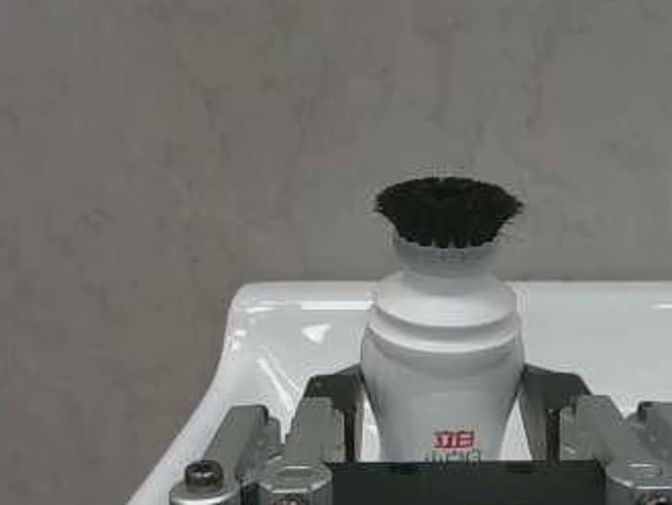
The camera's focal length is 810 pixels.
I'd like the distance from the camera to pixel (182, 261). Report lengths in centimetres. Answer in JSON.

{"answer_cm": 38.9}

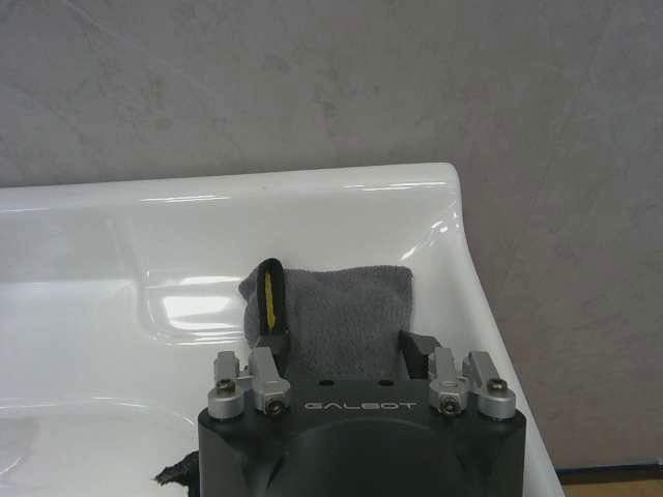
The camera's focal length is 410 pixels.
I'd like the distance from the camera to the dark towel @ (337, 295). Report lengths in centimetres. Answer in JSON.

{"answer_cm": 23.2}

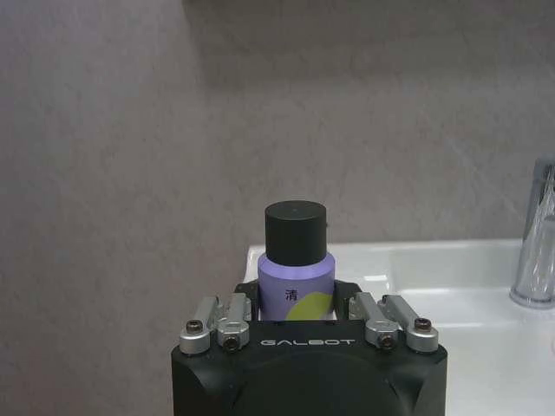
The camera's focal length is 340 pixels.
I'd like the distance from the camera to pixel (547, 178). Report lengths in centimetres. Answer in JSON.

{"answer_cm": 39.4}

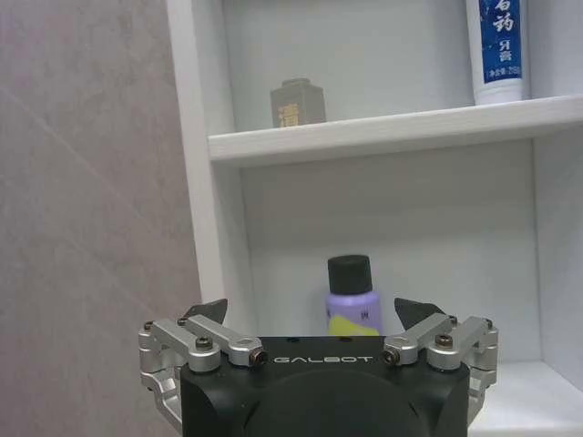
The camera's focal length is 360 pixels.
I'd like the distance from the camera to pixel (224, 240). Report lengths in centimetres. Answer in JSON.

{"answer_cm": 25.4}

